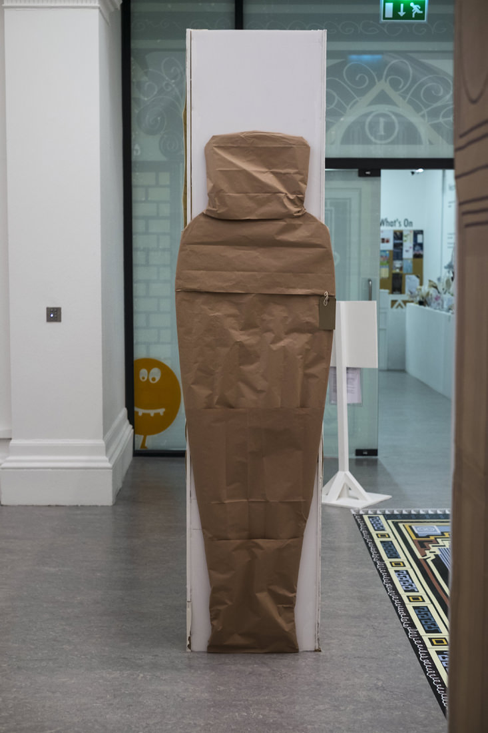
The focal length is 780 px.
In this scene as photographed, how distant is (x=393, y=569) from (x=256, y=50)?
221 cm

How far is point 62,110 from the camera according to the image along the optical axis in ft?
14.0

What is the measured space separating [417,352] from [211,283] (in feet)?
25.8

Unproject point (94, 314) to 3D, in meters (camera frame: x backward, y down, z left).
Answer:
(-4.38, -0.29, 0.84)

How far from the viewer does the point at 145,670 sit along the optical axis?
98.0 inches

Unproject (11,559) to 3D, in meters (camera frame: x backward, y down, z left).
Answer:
(-3.52, 0.87, 1.05)

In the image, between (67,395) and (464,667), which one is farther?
(67,395)

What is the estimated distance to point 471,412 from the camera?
66 centimetres

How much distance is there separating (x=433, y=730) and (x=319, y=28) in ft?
15.1

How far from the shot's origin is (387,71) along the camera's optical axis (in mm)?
5395

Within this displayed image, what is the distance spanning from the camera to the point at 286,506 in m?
2.48

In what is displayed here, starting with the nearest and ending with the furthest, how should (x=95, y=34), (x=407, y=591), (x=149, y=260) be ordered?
(x=407, y=591)
(x=95, y=34)
(x=149, y=260)

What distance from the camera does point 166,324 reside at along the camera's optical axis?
561cm

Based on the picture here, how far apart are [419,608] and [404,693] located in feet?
2.18

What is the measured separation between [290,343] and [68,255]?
227 cm

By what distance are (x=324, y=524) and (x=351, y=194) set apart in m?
2.50

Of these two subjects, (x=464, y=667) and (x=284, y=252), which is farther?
(x=284, y=252)

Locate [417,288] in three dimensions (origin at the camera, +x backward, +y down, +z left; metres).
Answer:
(-10.57, -1.06, -2.36)

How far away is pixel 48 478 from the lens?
173 inches

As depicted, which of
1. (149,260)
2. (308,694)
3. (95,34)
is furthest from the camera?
(149,260)

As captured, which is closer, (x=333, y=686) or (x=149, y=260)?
(x=333, y=686)

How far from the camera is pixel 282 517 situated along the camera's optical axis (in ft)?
8.14

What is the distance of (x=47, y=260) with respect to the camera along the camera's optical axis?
14.2 ft
